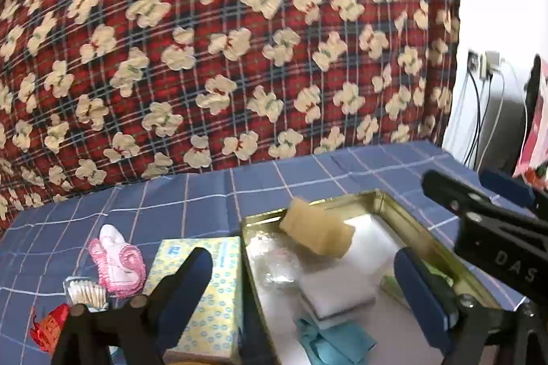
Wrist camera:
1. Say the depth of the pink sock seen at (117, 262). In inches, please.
Around 8.1 in.
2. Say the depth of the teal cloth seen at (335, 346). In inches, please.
Around 6.7 in.
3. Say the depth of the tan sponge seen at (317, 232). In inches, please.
Around 9.4 in.
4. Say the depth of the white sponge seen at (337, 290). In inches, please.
Around 7.8 in.
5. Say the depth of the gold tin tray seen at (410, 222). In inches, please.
Around 10.8 in.
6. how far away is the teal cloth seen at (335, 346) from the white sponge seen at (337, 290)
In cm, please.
Around 5.1 cm.
